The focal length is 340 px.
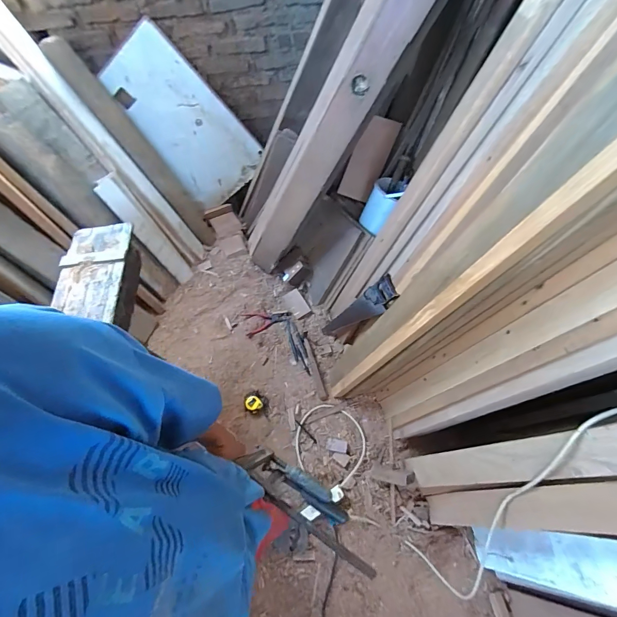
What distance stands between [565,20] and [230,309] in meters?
1.308

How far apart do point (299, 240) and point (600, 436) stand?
1.226 m

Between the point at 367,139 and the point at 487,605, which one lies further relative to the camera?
the point at 367,139

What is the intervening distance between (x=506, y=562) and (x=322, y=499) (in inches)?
26.05

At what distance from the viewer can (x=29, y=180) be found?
1.131m

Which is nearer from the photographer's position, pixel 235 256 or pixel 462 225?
pixel 462 225

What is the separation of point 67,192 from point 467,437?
161.3cm

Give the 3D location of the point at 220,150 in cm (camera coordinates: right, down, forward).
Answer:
(-38.6, -69.4, 151.3)

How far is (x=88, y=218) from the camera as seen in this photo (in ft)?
4.173

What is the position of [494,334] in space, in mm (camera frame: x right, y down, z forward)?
(446, 62, 825)

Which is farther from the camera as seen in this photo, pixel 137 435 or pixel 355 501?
pixel 355 501

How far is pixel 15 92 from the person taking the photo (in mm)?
1087

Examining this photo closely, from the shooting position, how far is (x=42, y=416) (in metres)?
0.167

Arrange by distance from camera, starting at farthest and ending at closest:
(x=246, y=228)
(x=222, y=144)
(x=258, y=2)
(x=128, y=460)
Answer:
(x=246, y=228) > (x=222, y=144) > (x=258, y=2) > (x=128, y=460)

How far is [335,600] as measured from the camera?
1.058m

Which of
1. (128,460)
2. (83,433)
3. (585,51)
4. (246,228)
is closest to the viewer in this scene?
(83,433)

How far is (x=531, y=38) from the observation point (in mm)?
647

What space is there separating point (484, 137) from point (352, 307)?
0.691 meters

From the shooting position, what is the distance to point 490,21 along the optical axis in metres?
1.069

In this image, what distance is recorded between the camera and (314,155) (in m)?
1.233

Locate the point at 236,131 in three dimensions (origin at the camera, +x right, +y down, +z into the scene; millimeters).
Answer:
(-303, -746, 1450)

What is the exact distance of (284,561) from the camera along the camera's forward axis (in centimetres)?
111.0

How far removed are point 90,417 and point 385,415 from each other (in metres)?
1.214
